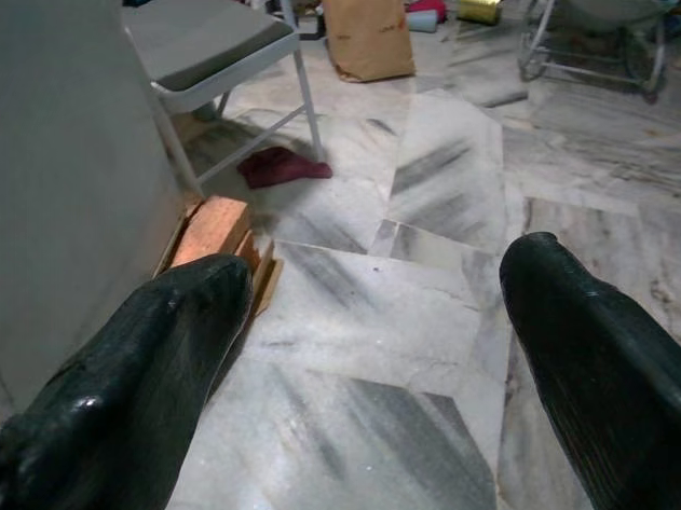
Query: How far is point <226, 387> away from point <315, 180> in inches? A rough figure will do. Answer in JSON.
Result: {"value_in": 24}
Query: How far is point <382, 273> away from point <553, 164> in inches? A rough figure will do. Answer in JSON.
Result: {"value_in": 26}
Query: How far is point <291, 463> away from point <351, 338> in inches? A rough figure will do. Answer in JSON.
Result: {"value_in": 10}
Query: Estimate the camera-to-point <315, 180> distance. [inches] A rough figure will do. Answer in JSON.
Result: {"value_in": 47}
